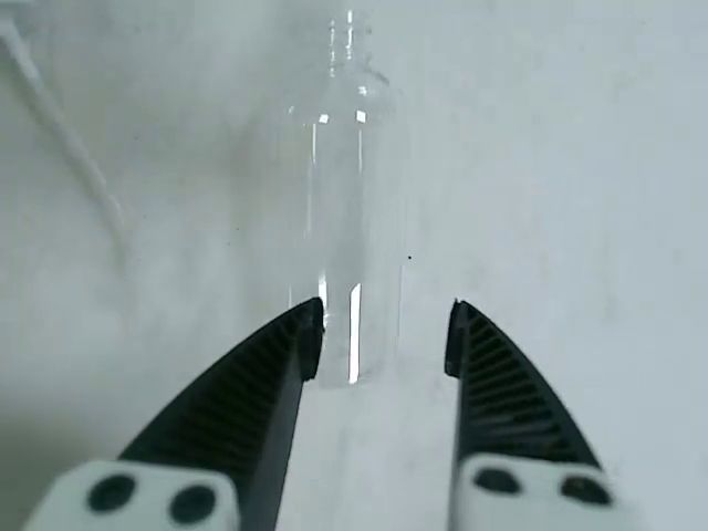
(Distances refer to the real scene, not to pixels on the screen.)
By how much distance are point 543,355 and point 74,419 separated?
0.619ft

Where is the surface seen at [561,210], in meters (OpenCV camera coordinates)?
(0.080, -0.023, 0.204)

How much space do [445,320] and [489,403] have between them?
0.106 m

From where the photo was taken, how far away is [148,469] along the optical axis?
75 millimetres

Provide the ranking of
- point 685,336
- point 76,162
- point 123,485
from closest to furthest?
point 123,485 < point 76,162 < point 685,336

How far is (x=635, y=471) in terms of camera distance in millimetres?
229

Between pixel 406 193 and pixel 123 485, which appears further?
pixel 406 193

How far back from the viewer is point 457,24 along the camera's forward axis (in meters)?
0.186

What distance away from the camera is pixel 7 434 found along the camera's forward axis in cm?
18.6

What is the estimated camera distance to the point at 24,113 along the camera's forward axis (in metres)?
0.170

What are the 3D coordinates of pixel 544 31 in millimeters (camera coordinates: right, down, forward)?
(69, -89, 191)

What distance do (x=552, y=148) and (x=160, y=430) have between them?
0.174 m

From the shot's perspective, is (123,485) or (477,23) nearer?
(123,485)

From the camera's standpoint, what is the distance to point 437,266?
200 millimetres

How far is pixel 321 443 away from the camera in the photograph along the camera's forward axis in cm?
20.5

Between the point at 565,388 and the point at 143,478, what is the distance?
18.9cm

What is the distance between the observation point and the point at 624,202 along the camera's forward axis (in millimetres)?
208

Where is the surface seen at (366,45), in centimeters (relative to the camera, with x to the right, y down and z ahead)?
(0.1, -8.0, 18.2)

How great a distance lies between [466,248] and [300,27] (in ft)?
0.339

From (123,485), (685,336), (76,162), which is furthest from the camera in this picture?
(685,336)

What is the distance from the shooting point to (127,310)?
186mm

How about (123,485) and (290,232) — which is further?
(290,232)

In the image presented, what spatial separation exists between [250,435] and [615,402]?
187 mm
